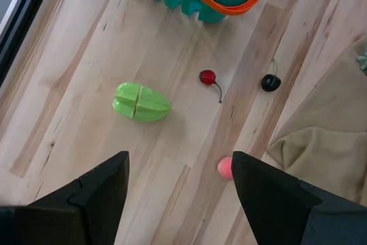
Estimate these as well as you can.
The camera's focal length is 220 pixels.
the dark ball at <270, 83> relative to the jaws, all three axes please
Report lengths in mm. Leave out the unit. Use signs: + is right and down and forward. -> [139, -3, 216]
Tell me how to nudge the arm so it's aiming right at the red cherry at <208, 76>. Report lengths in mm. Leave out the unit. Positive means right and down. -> [51, -12]
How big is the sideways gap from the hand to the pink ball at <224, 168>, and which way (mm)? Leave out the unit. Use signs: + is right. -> 71
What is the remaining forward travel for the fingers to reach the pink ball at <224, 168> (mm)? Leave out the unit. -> 170
